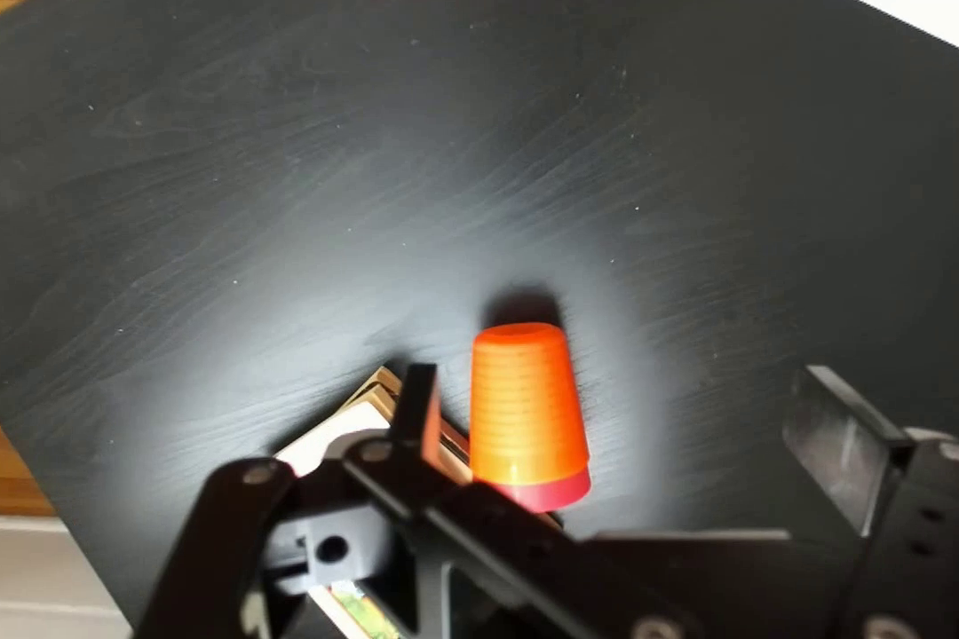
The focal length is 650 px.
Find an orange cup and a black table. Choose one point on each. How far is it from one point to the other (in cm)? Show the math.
Orange cup: pixel (528, 403), depth ≈ 37.9 cm
Black table: pixel (183, 195), depth ≈ 41.9 cm
Difference across the image ≈ 25.4 cm
Depth difference = 41.9 - 37.9 = 4.0 cm
Distance = √(difference across the image² + depth difference²) = √(25.4² + 4.0²) = 25.7 cm
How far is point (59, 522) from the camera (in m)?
1.022
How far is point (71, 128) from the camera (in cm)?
41.0
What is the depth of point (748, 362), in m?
0.435
